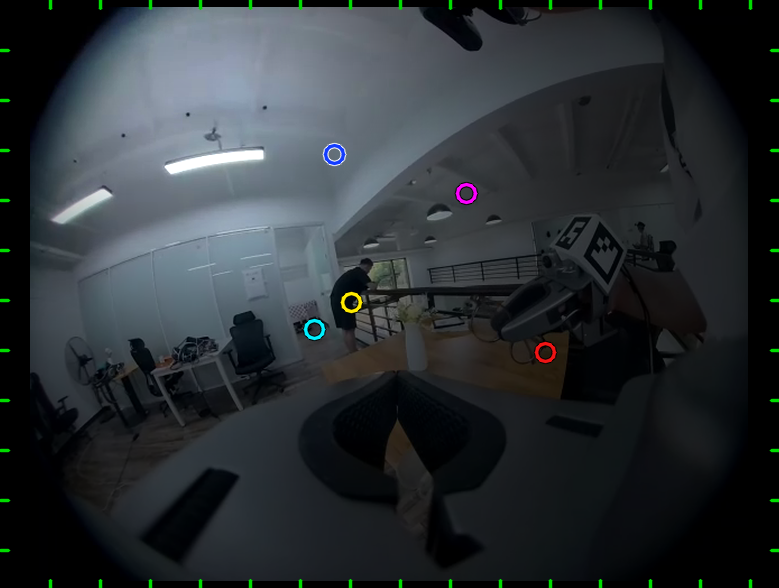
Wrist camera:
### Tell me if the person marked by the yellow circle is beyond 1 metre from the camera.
Yes.

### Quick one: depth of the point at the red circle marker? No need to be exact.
About 0.6 metres.

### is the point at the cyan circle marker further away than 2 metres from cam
Yes.

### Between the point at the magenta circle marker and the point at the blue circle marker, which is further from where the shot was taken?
The point at the magenta circle marker.

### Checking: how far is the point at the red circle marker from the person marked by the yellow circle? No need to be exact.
About 2.3 metres.

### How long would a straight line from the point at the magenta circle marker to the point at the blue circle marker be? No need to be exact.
About 4.9 metres.

